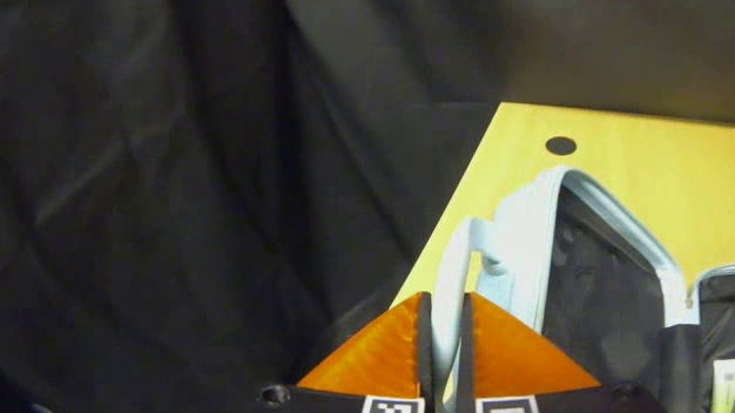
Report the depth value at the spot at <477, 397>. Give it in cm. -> roughly 8.0 centimeters
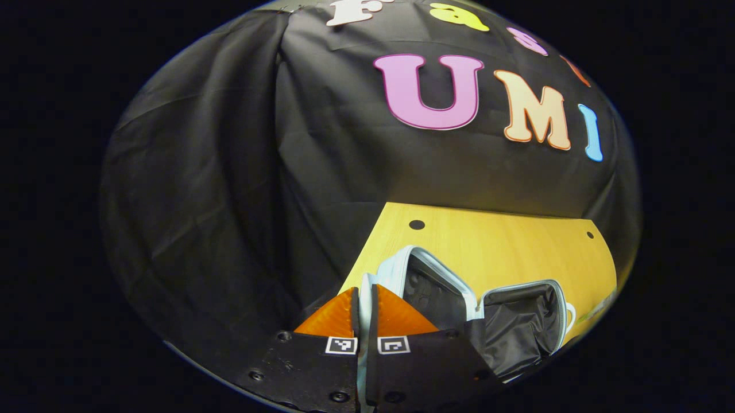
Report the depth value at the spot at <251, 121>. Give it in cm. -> roughly 43.6 centimeters
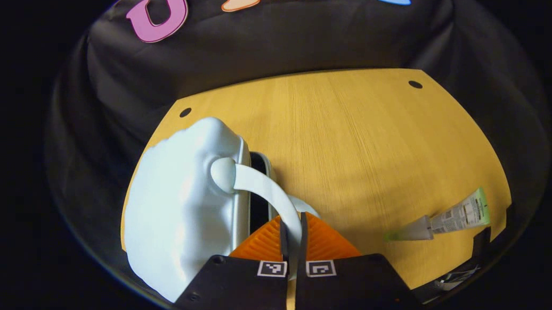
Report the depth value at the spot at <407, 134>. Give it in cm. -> roughly 30.2 centimeters
